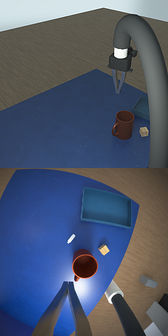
The range from the camera to the tray at (106, 208) is 13 inches.
The depth of the plug at (71, 238) is 13 inches.
In camera coordinates, the cube at (103, 249) has a depth of 13 inches.
